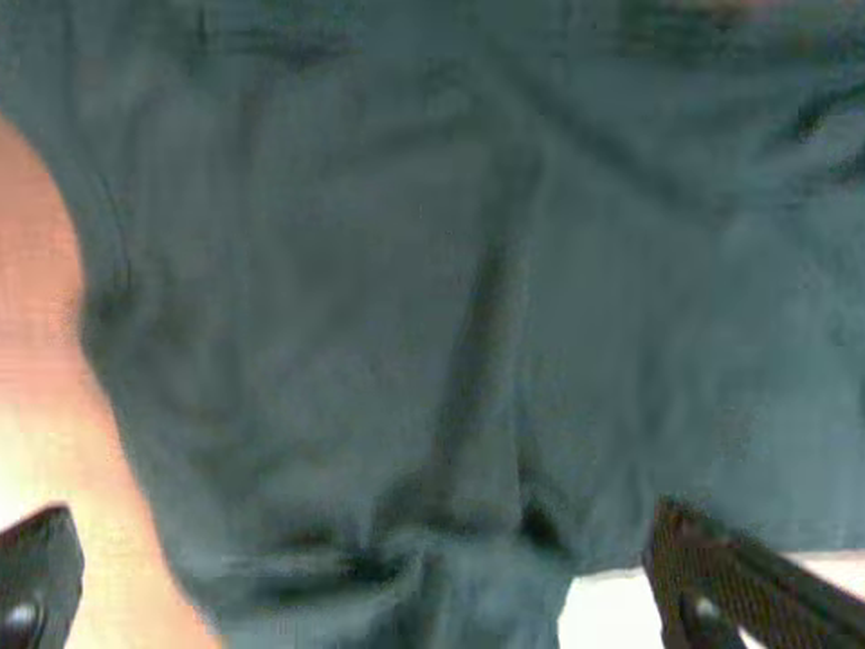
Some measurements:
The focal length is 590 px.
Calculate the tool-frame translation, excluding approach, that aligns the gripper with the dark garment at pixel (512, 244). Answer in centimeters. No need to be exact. It's 8 centimeters right and 4 centimeters down.
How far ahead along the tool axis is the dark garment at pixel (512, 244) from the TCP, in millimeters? Close to 260 millimeters.
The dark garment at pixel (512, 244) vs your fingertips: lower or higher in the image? In the image, the dark garment at pixel (512, 244) appears higher than the fingertips.
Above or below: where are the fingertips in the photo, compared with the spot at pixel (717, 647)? In the photo, the fingertips are above the spot at pixel (717, 647).
